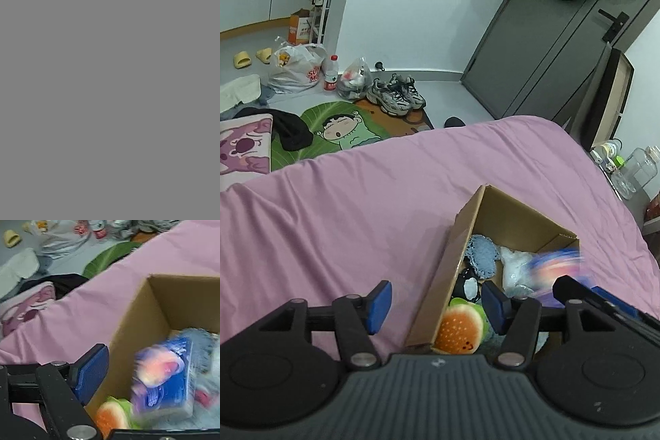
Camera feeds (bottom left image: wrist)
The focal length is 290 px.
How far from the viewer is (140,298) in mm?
285

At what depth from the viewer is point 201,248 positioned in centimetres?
40.2

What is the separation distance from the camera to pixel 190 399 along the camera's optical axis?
0.685 ft

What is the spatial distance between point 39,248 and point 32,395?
4.956 feet

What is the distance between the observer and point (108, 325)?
1.272 feet

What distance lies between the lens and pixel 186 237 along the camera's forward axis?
0.432m

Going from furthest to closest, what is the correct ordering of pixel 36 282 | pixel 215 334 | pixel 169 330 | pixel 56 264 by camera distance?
pixel 56 264 > pixel 36 282 > pixel 169 330 > pixel 215 334

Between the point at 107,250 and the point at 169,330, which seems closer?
the point at 169,330

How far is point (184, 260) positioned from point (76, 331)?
187 millimetres

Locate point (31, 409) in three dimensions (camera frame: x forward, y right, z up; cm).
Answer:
(32.0, -9.3, -9.3)

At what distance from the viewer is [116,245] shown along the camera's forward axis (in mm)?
1235

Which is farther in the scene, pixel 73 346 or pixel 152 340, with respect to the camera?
pixel 73 346

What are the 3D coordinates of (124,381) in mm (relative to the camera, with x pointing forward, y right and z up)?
(278, 13, -50)

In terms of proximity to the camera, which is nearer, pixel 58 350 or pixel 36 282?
pixel 58 350

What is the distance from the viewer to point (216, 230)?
1.355 feet

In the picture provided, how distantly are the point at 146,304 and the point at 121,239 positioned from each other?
39.95 inches

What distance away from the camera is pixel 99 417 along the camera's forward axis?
0.768 feet

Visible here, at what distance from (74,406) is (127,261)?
1.326ft

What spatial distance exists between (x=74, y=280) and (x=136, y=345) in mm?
880

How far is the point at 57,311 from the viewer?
444mm

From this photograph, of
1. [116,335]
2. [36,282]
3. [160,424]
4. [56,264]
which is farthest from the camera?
[56,264]

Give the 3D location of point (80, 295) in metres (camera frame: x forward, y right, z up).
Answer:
(0.446, -0.046, 0.053)

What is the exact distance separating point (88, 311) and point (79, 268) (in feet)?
2.844
